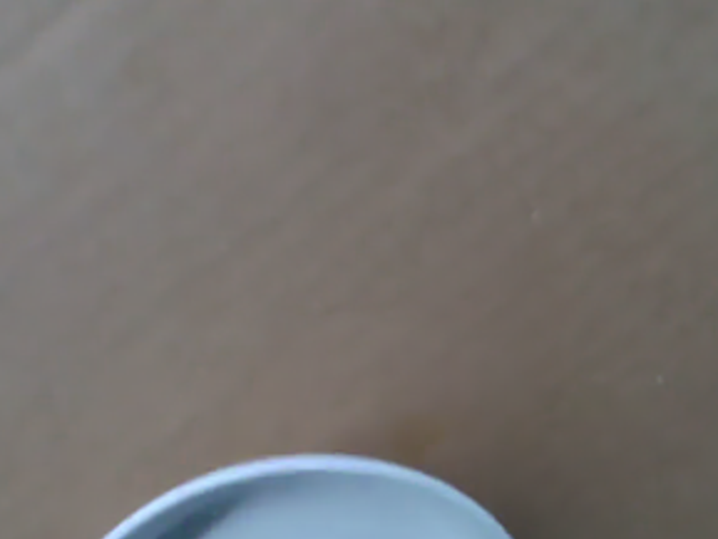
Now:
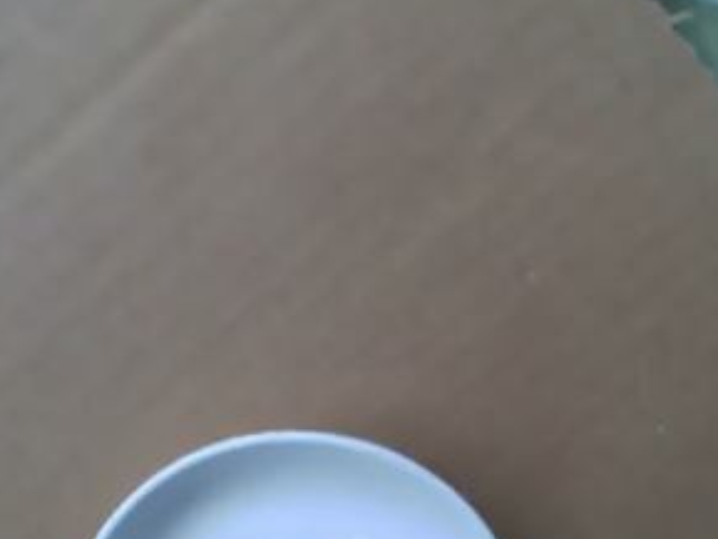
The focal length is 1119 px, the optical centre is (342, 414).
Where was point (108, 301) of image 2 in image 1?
[77, 233]
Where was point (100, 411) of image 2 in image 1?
[68, 351]
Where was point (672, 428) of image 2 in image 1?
[668, 379]
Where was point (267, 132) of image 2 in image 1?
[254, 51]
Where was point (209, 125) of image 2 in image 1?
[192, 41]
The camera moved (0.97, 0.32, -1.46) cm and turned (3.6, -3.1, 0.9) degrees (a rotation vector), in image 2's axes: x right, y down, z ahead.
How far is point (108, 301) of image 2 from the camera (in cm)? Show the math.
Same point in image 1: (77, 233)
Lens distortion: small
Without the rotation = (77, 233) rotated by (-3.6, 3.1, -0.9) degrees = (140, 310)
Disparity in x = 140 - 108 = 32 px
Pixels from centre = 140 - 342 = -202 px
Depth = (focal length * move right - pixels from centre * move ahead) / disparity = (1119 * 0.97 - (-202) * (-1.46)) / 32 = (1085.43 - 294.92) / 32 = 790.51 / 32 = 24.7 cm
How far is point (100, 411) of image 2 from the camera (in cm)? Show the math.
Same point in image 1: (68, 351)
Lens distortion: small
Without the rotation = (68, 351) rotated by (-3.6, 3.1, -0.9) degrees = (131, 425)
Disparity in x = 131 - 100 = 31 px
Pixels from centre = 131 - 342 = -211 px
Depth = (focal length * move right - pixels from centre * move ahead) / disparity = (1119 * 0.97 - (-211) * (-1.46)) / 31 = (1085.43 - 308.06) / 31 = 777.37 / 31 = 25.1 cm
